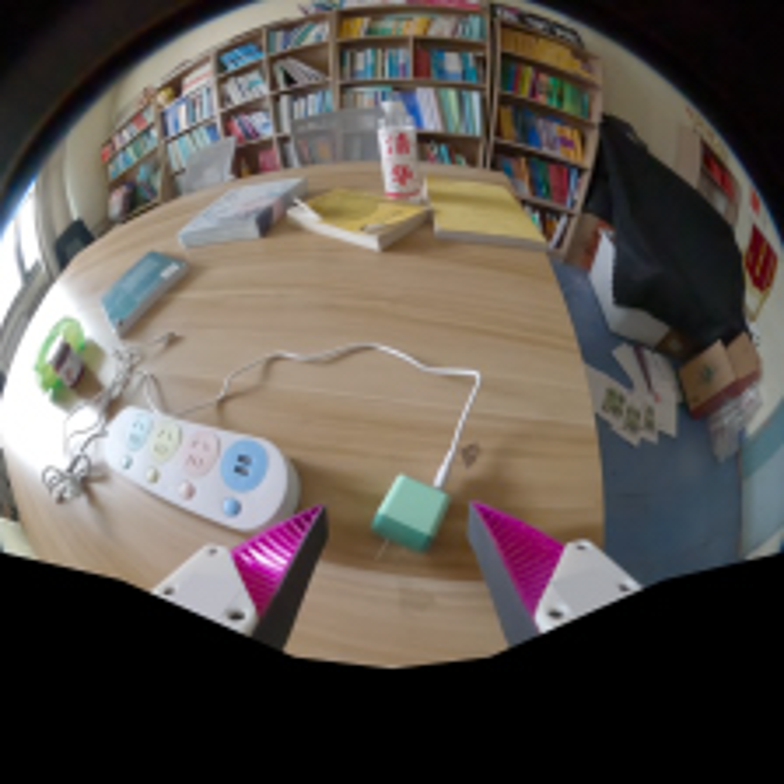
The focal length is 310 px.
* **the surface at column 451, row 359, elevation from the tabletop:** 0.000 m
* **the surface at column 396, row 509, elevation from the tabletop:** 0.029 m
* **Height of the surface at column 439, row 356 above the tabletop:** 0.000 m
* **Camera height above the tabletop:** 0.227 m
